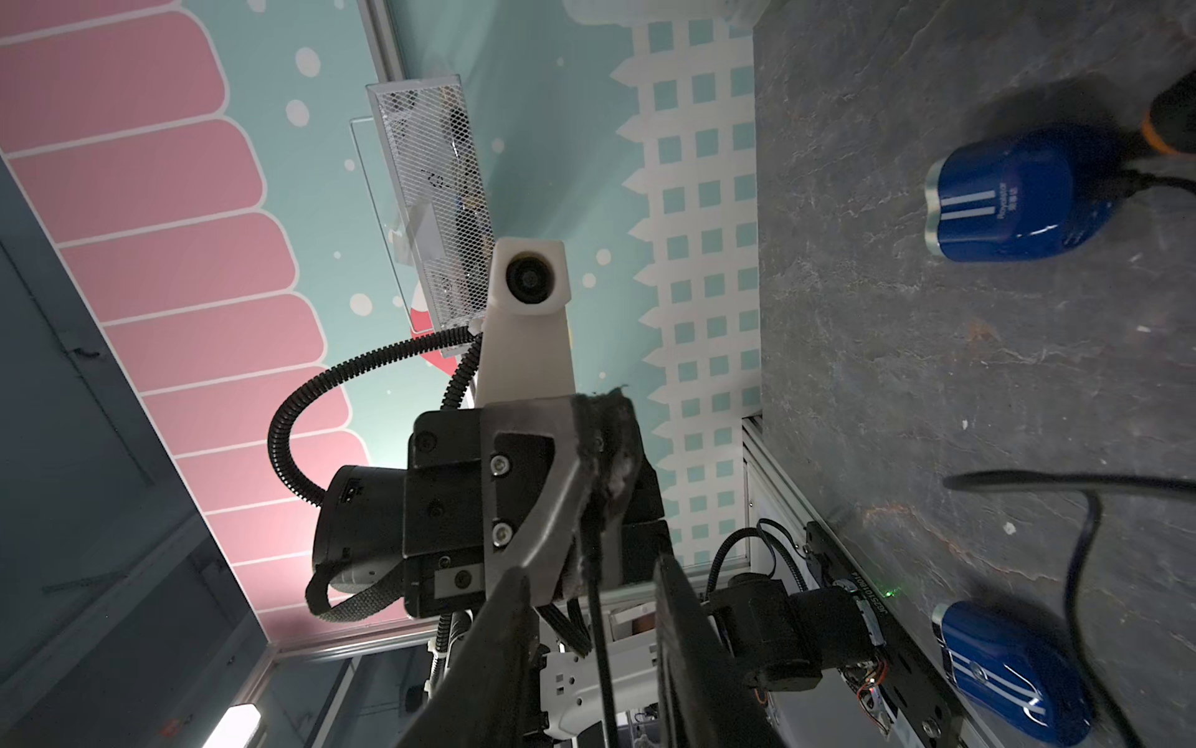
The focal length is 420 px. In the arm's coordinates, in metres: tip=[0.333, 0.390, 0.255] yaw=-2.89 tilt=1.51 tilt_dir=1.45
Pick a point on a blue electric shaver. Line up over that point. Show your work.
Blue electric shaver: at (1016, 193)
Spot straight below the gripper: right of the image
Error right in the image ≈ -0.083 m
Error up in the image ≈ -0.103 m
Image right, in the arm's axes = (cos(yaw), sin(yaw)) = (cos(-2.89), sin(-2.89)) = (-0.969, -0.249)
Image up, in the arm's axes = (-sin(yaw), cos(yaw)) = (0.249, -0.969)
Move = error right × image right + error up × image up = -0.083 × (-0.969, -0.249) + (-0.103) × (0.249, -0.969) = (0.055, 0.120) m
Goal = tip + move = (0.333, 0.390) + (0.055, 0.120) = (0.388, 0.510) m
Distance to move = √(0.055² + 0.120²) = 0.132 m
Lined up before moving (within 0.02 m)? 0.132 ≥ 0.02, so no
